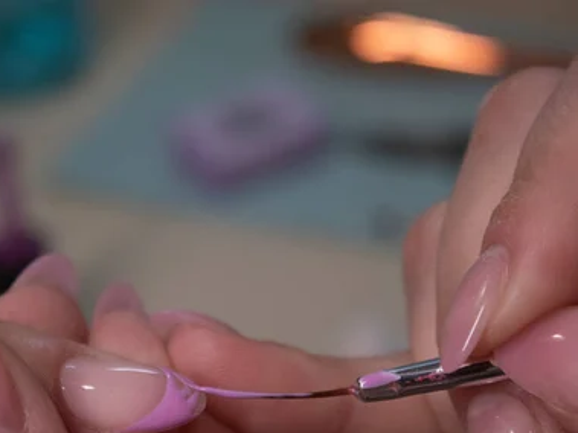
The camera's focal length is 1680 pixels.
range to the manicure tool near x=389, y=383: 21.2 cm
